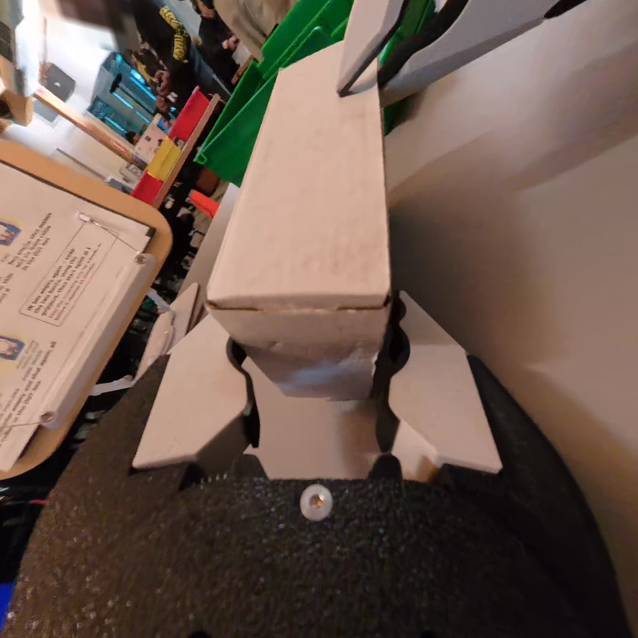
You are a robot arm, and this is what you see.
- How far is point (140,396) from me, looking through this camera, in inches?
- 3.0 inches
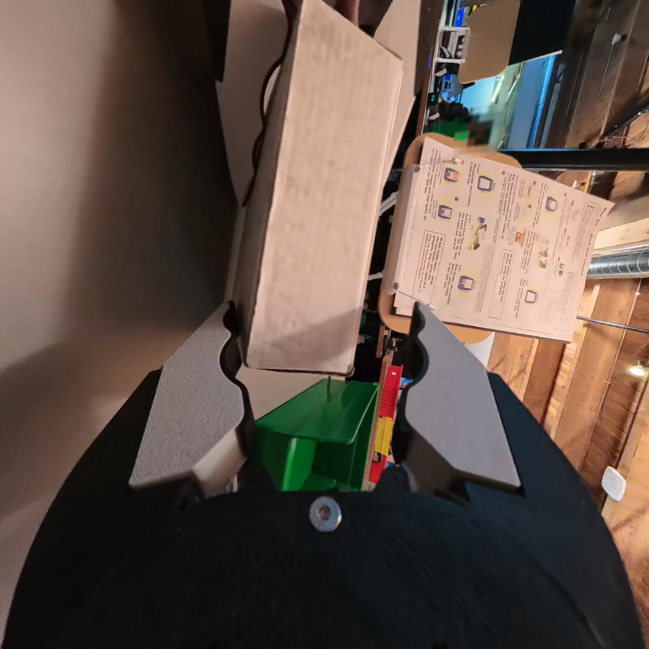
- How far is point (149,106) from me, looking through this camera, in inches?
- 5.1 inches
